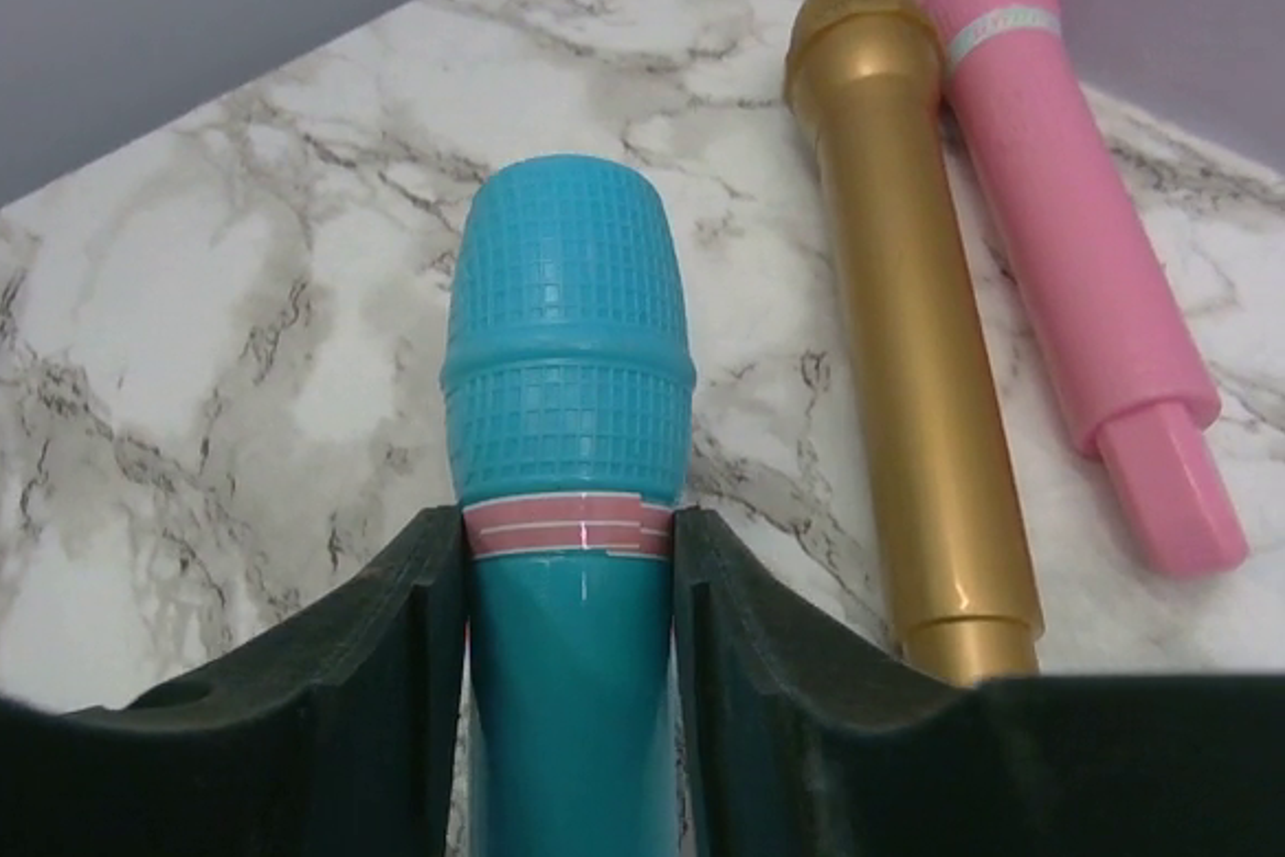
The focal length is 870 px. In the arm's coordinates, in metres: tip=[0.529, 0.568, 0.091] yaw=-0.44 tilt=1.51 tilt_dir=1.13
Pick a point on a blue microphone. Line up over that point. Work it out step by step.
Blue microphone: pixel (567, 370)
Where the gripper would land: (574, 531)
Gap right in the image ~ 0.002 m
Gap up in the image ~ 0.011 m
Image right, in the arm's axes = (cos(yaw), sin(yaw)) = (cos(-0.44), sin(-0.44)) = (0.905, -0.426)
Image up, in the arm's axes = (-sin(yaw), cos(yaw)) = (0.426, 0.905)
Move = gap right * image right + gap up * image up = 0.002 * (0.905, -0.426) + 0.011 * (0.426, 0.905) = (0.006, 0.009) m
Target = tip + move = (0.529, 0.568) + (0.006, 0.009) = (0.535, 0.577) m
Distance to move = sqrt(0.006**2 + 0.009**2) = 0.011 m
Lined up before the move (within 0.02 m)? 0.011 < 0.02, so yes
